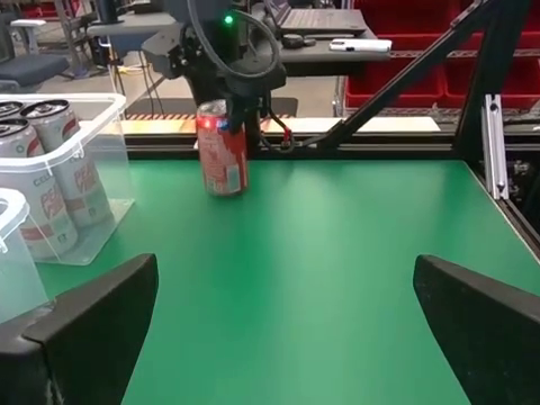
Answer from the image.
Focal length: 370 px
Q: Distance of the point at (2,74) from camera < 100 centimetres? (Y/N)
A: N.
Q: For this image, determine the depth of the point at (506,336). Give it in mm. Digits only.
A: 75
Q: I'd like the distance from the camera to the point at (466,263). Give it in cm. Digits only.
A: 40.2
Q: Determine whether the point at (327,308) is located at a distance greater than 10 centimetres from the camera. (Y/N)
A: Y.
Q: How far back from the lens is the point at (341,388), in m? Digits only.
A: 0.289
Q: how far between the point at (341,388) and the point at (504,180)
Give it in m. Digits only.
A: 0.387
